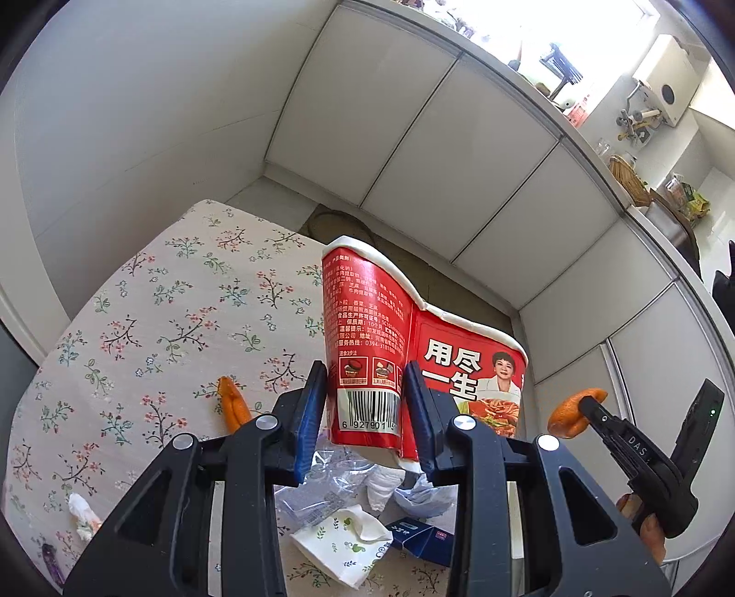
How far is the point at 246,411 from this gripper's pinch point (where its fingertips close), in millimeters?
186

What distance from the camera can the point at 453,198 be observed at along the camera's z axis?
2.903 ft

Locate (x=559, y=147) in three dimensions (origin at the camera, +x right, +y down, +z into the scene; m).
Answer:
(0.619, -0.495, 0.658)

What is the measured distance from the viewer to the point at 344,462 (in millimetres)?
257

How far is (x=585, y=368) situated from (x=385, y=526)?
0.807 m

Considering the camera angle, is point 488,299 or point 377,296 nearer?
point 377,296

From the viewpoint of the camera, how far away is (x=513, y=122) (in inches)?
25.83

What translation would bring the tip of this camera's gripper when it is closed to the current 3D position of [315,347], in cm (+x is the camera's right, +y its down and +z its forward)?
(-6.5, 2.5, 22.1)

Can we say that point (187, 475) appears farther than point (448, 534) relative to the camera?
No

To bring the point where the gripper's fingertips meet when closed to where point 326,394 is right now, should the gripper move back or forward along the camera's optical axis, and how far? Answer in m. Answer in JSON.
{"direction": "back", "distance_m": 0.023}

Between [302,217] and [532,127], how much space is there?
83.4 centimetres

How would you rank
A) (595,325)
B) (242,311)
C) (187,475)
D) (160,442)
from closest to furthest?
(187,475) < (160,442) < (242,311) < (595,325)

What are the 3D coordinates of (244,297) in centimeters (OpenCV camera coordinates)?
(-15.8, -0.4, 34.1)

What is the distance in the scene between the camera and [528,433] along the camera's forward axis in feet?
2.672

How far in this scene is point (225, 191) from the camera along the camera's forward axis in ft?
2.502

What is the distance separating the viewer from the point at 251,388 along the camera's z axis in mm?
285

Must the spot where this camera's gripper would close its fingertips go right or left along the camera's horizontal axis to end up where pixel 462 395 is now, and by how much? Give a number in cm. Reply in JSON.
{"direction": "right", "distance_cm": 4.9}

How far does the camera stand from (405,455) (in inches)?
4.47

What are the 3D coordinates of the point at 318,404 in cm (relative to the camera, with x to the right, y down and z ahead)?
(-1.8, 3.7, 9.7)

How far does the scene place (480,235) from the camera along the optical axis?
958 mm

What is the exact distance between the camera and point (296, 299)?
1.233 ft

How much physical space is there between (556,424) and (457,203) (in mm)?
825

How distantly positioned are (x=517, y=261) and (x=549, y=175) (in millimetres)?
368

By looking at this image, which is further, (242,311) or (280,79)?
(280,79)

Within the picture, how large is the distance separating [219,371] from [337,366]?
9.22 inches

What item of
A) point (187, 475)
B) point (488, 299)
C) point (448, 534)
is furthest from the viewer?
point (488, 299)

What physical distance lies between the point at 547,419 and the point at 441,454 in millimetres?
948
